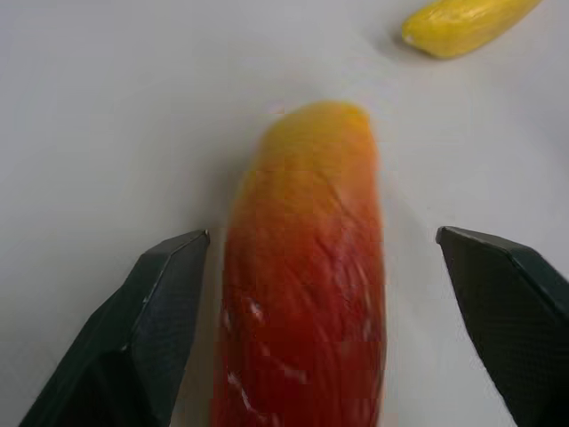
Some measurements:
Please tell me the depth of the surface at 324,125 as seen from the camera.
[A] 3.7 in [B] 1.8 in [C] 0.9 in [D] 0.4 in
A
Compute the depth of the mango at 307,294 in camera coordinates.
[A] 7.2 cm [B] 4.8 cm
A
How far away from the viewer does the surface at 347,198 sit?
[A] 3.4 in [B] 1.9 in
A
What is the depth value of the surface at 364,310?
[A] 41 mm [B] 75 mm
B
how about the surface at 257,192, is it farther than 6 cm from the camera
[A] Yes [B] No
A
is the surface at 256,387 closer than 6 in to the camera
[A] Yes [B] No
A
